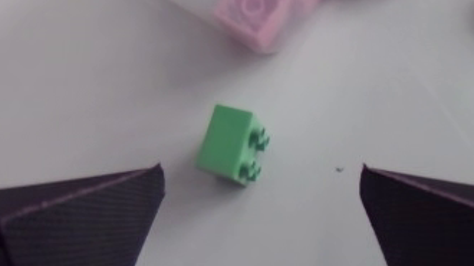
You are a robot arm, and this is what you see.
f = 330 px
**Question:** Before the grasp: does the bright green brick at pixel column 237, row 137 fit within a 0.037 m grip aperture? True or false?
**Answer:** true

